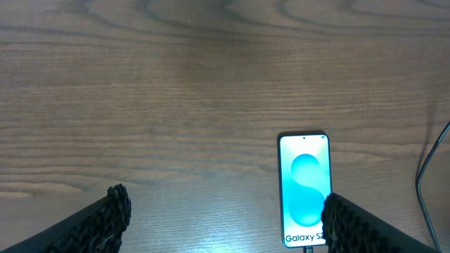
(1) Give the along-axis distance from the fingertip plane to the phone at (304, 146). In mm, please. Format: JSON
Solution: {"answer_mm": 210}
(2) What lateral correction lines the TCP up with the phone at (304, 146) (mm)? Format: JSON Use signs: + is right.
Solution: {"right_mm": 111}
